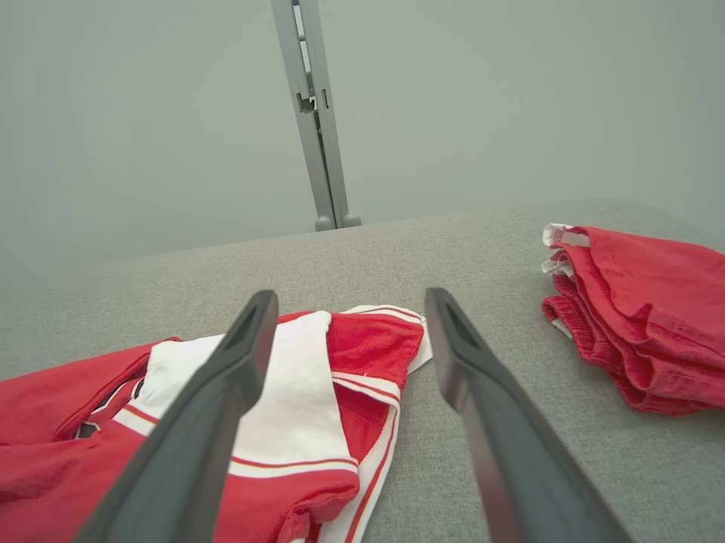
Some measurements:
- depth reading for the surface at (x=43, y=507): 19 centimeters
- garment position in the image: (x=43, y=438)
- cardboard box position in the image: No cardboard box in view
